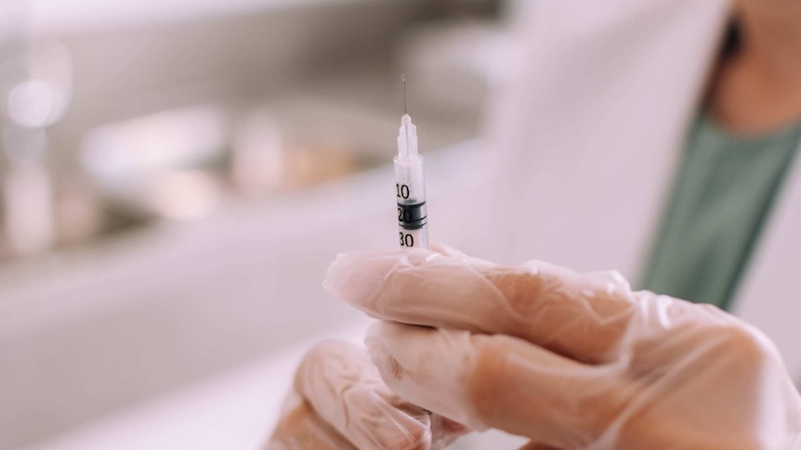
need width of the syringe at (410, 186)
approx. 0.7 cm

